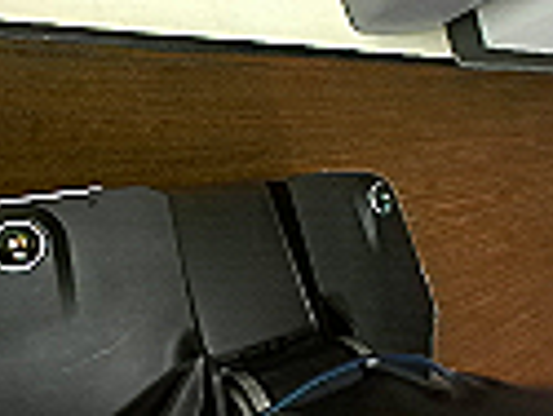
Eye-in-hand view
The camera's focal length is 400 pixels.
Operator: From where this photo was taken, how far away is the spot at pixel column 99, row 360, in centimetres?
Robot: 43.2
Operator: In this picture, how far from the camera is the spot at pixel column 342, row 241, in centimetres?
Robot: 63.6
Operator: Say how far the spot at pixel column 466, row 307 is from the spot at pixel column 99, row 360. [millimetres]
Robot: 914
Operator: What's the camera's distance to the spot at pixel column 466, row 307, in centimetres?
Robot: 104.1
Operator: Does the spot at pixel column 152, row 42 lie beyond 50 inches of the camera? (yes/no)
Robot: No.
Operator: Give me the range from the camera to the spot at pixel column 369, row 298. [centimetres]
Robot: 62.7
